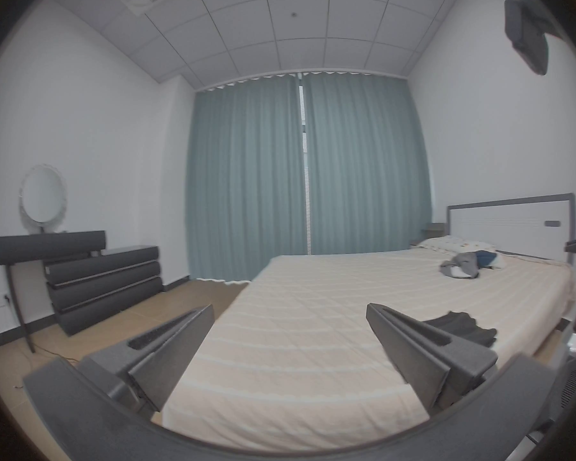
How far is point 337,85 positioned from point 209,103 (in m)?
1.894

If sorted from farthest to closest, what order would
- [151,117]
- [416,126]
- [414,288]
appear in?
[416,126] > [151,117] > [414,288]

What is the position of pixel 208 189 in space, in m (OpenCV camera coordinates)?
(-1.049, -0.532, 2.021)

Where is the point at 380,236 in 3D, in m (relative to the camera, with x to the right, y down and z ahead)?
(1.114, 0.071, 1.858)

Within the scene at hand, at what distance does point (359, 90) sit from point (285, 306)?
270.1 cm

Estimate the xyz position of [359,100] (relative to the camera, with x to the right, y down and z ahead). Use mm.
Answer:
(971, -1751, 1769)

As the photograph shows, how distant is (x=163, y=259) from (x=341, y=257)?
6.495 feet

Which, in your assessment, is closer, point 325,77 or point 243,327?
point 243,327

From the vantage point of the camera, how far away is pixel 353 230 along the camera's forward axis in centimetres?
188.3

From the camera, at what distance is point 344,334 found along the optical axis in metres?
0.419

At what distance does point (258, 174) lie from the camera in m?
1.952

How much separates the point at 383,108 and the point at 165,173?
9.683ft

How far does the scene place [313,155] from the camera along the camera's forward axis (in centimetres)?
187.2

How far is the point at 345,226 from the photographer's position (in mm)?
1889

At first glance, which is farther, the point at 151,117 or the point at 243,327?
the point at 151,117

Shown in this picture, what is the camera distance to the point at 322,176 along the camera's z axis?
187.9cm

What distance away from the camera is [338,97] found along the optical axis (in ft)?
5.898

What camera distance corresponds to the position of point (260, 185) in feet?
6.421

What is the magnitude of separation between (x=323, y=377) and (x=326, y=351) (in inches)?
3.37

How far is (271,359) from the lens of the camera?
0.335 m

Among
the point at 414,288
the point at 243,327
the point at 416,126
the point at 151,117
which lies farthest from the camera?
the point at 416,126

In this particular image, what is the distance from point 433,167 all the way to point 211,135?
9.942 feet
